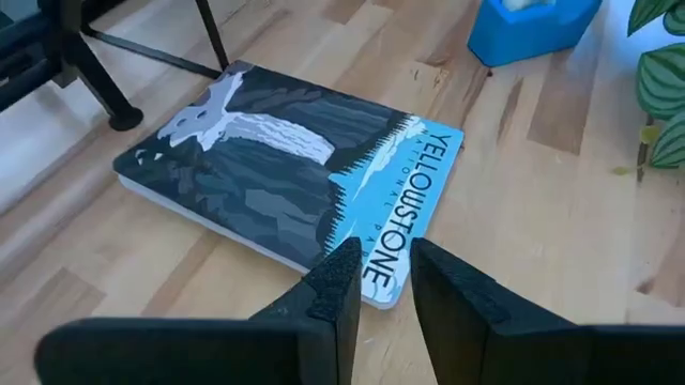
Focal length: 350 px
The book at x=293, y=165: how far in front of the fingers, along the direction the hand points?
5.7 inches
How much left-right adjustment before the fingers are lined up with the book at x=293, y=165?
Left by 1.9 inches
